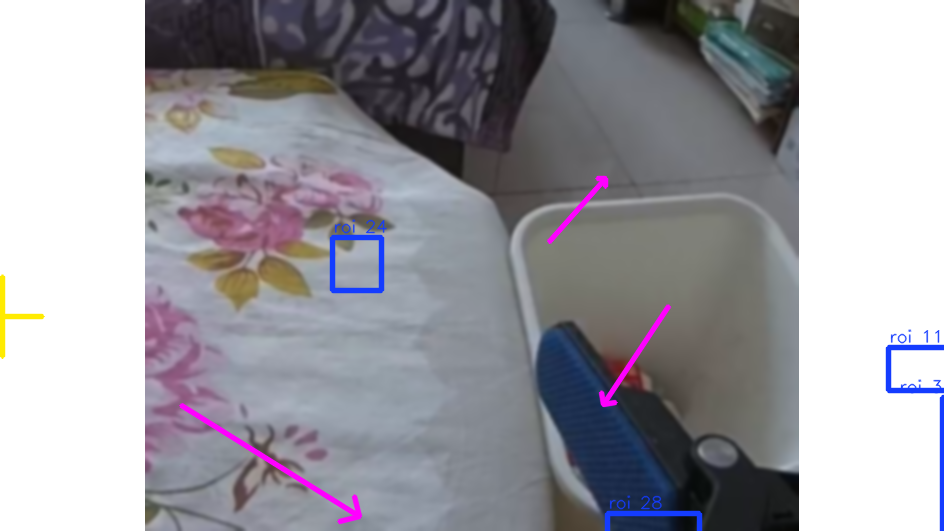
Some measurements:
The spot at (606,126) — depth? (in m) 0.963
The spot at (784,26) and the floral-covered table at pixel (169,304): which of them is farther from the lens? spot at (784,26)
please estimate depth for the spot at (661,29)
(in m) 1.270
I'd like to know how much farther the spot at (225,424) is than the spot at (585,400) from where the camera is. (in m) 0.169
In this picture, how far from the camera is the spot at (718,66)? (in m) 0.998
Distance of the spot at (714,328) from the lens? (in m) 0.484
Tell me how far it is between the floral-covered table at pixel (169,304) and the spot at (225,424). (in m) 0.096
